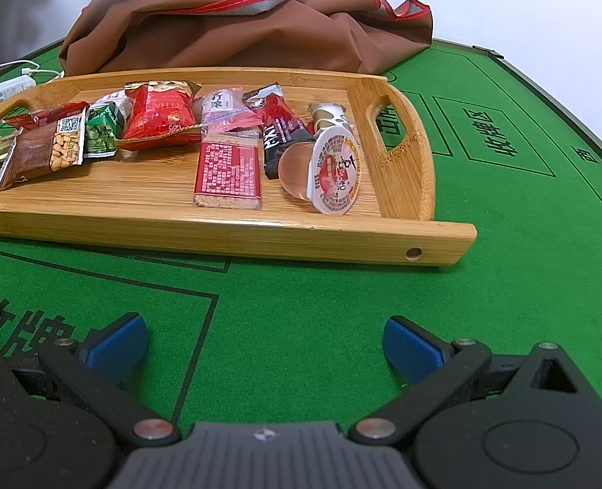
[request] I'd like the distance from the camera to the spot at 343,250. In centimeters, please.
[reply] Its depth is about 18 centimeters.
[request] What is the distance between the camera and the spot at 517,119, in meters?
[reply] About 0.40 meters.
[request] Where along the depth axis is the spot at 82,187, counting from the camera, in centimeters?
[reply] About 22 centimeters.
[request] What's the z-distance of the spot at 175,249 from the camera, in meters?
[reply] The camera is 0.19 meters from the spot at 175,249.
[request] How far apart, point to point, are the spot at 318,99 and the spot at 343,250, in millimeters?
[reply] Somewhere around 212 millimeters.
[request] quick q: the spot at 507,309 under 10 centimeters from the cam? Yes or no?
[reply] no
